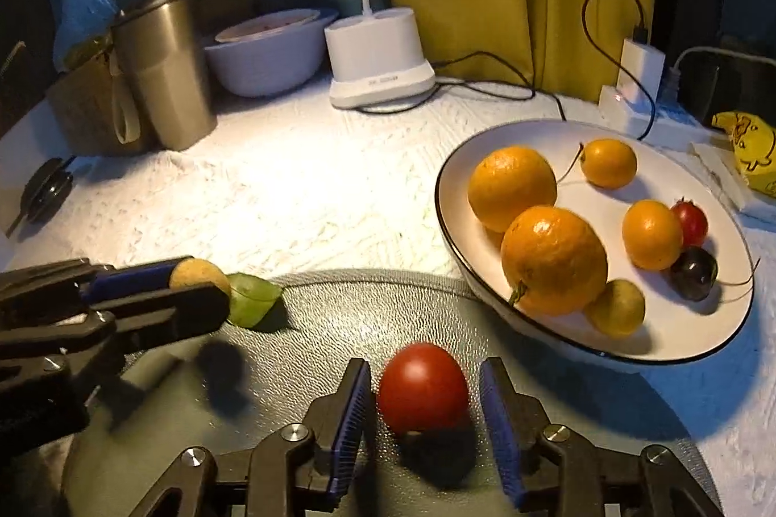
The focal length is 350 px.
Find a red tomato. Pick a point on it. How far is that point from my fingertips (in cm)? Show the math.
Where the fingertips would meet: at (428, 371), depth: about 12.9 cm
Red tomato: at (422, 388), depth: about 10.3 cm
Forward = object depth - fingertip depth = 10.3 - 12.9 = -2.6 cm
Right of the fingertips: about -0.2 cm
Down from the fingertips: about -0.2 cm
Distance = sqrt(forward^2 + right^2 + down^2) = sqrt((-2.6)^2 + (-0.2)^2 + (-0.2)^2) = 2.6 cm
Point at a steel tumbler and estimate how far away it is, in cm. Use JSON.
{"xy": [165, 74], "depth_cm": 20.2}
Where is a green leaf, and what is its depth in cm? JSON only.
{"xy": [252, 297], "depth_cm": 14.7}
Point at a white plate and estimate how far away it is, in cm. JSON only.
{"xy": [676, 326], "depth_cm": 13.0}
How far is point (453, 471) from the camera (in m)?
0.107
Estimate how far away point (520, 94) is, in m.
0.306
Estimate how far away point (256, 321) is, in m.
0.143
